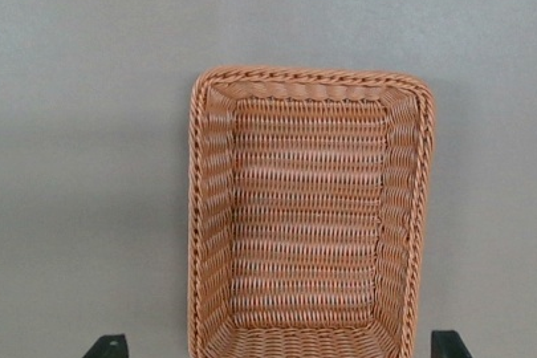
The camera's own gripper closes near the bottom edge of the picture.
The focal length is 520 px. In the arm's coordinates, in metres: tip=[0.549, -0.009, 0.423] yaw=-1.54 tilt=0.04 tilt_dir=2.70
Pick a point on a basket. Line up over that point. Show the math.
Basket: pixel (309, 159)
Going straight down, the gripper lands at: (308, 149)
Offset right in the image ~ 0.001 m
Offset up in the image ~ -0.011 m
Image right, in the arm's axes = (cos(yaw), sin(yaw)) = (cos(-1.54), sin(-1.54)) = (0.031, -1.000)
Image up, in the arm's axes = (-sin(yaw), cos(yaw)) = (1.000, 0.031)
Move = offset right * image right + offset up * image up = 0.001 * (0.031, -1.000) + (-0.011) * (1.000, 0.031) = (-0.011, -0.001) m
New position = tip + move = (0.549, -0.009) + (-0.011, -0.001) = (0.538, -0.010) m
Length of the move = sqrt((-0.011)**2 + (-0.001)**2) = 0.011 m
Lined up already (within 0.02 m)? 0.011 < 0.02, so yes
